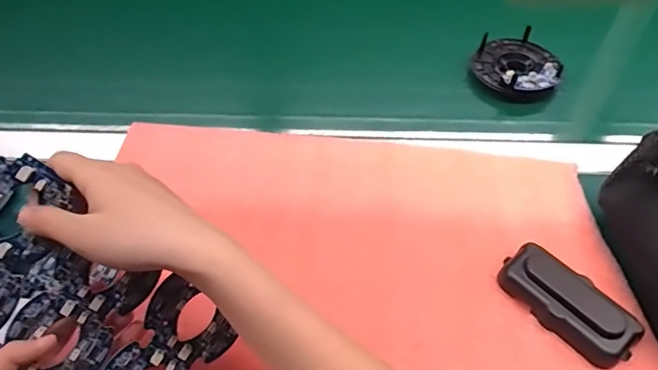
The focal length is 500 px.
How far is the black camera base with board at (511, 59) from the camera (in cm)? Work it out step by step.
Edges: (470, 66), (563, 66)
True size ≈ 11.3 cm
Size in the image = 563 - 470 = 93 px
Distance = focal length * true size / size in the image = 500 * 11.3 / 93 = 60.8 cm
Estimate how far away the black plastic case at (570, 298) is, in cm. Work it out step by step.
Edges: (505, 259), (631, 355)
True size ≈ 12.8 cm
Size in the image = sqrt((631 - 505)^2 + (355 - 259)^2) = 158 px
Distance = focal length * true size / size in the image = 500 * 12.8 / 158 = 40.5 cm
